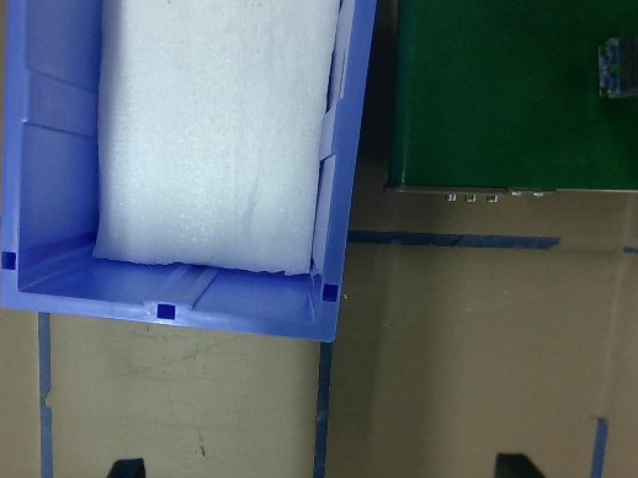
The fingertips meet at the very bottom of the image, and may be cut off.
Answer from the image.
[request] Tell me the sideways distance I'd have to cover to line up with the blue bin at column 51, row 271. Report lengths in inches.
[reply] left 6.2
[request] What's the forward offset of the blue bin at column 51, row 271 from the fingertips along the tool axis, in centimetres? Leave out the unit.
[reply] 21.6
